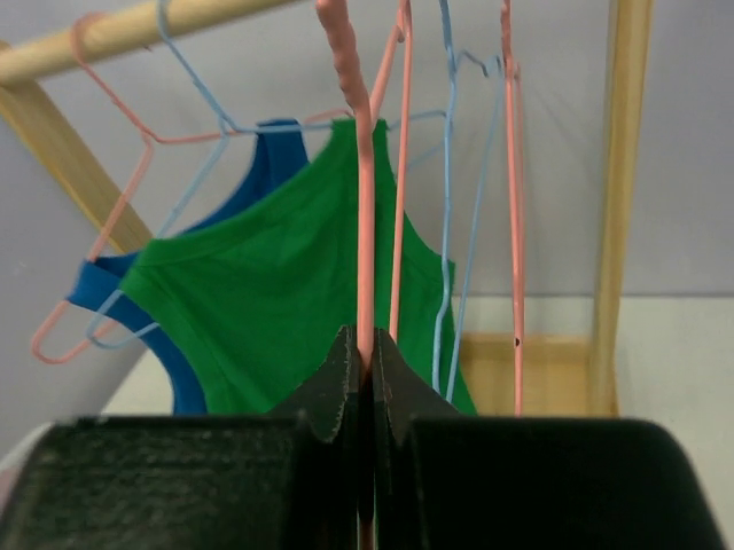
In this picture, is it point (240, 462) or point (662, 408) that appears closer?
point (240, 462)

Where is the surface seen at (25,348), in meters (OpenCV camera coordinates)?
(-0.600, 0.120, 0.769)

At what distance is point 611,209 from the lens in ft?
1.05

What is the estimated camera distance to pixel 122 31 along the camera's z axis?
1.106 feet

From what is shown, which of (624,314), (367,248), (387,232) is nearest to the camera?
(367,248)

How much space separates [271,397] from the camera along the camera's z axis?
47.0 cm

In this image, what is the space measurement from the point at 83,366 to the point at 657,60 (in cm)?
103.2

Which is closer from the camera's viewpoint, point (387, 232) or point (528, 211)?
point (387, 232)

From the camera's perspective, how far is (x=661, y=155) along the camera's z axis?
0.54 meters

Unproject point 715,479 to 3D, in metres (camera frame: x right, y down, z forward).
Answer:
(0.386, 0.225, 0.500)

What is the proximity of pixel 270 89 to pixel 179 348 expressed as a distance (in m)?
0.39

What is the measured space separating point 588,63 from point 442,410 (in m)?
0.54

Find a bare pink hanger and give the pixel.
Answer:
(361, 229)

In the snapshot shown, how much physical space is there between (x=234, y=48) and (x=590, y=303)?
0.65 metres

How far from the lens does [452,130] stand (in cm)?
58.7

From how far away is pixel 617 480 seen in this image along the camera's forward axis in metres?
0.03

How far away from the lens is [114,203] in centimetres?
50.9

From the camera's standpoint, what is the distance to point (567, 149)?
56.9 cm
